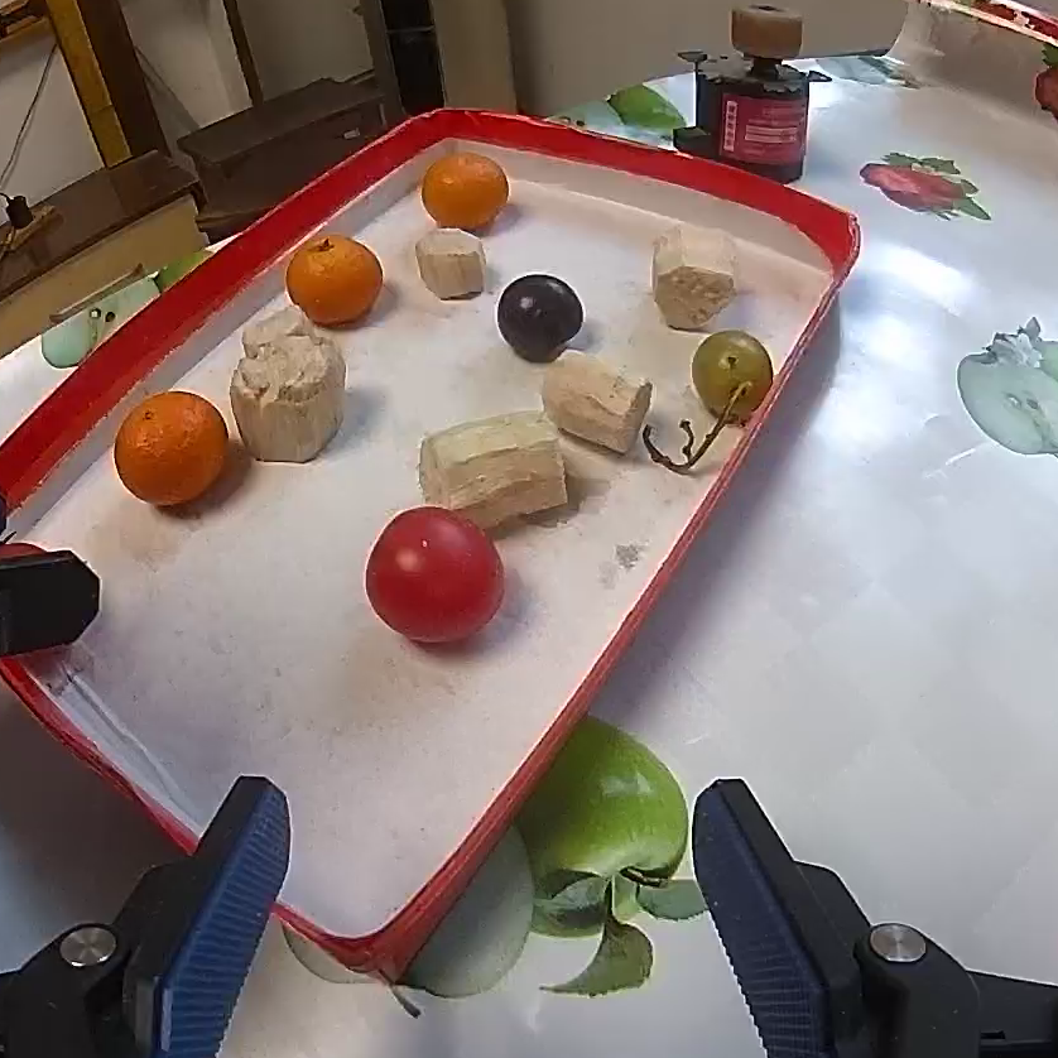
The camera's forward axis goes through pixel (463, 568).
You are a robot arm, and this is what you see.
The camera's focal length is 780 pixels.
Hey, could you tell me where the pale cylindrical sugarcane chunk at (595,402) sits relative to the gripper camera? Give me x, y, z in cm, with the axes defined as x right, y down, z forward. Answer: (3.0, -5.2, 20.9)
